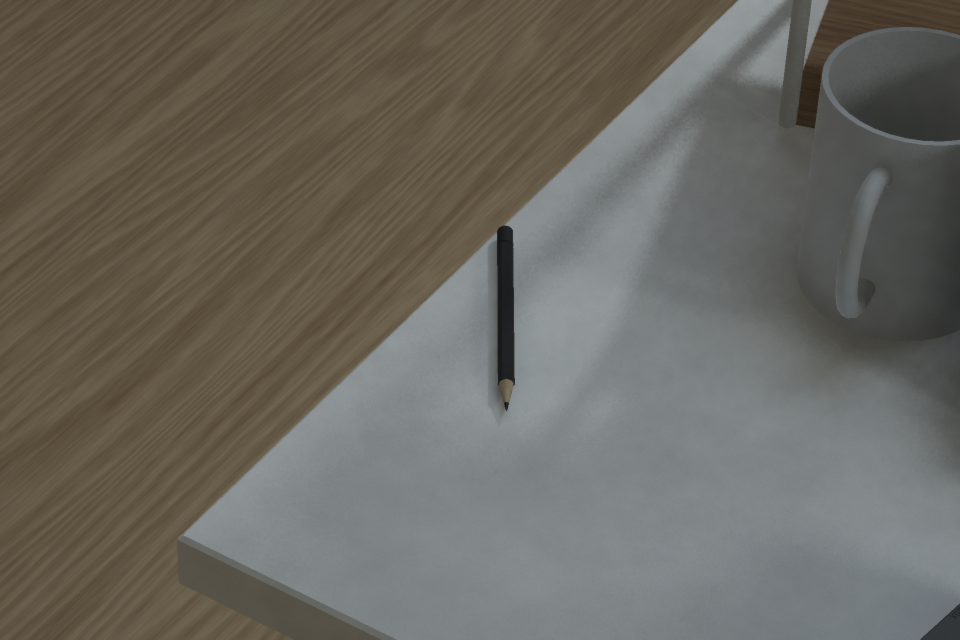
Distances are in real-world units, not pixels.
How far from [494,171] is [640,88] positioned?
0.20 metres

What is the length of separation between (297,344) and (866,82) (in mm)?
1223

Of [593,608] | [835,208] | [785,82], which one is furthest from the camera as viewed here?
[785,82]

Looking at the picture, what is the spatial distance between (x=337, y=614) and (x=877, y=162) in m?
0.32

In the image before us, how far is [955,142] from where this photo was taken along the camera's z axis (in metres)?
1.35

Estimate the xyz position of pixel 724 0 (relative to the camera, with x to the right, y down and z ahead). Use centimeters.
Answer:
(24.1, -31.5, 302.3)

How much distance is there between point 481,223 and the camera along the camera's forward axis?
273.8 cm

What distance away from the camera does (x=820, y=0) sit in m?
1.64

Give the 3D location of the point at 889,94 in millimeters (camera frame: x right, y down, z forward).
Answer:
(193, -106, 1442)

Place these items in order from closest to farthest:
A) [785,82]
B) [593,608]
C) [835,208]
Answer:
[593,608]
[835,208]
[785,82]

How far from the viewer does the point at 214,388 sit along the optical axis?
2.56m

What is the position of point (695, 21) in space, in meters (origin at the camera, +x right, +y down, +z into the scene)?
(0.210, -0.292, 2.994)

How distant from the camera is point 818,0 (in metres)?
1.64

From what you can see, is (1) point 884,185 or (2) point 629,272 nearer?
(1) point 884,185

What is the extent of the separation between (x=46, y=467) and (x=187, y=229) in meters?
0.33

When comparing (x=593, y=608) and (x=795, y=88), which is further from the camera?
(x=795, y=88)

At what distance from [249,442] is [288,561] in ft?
3.97

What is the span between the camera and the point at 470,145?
9.271 ft

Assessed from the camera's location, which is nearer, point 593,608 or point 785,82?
point 593,608

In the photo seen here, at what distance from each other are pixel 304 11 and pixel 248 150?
231mm

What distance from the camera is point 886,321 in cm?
141.8

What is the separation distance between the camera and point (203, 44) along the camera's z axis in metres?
2.93

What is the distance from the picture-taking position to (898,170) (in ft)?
4.47
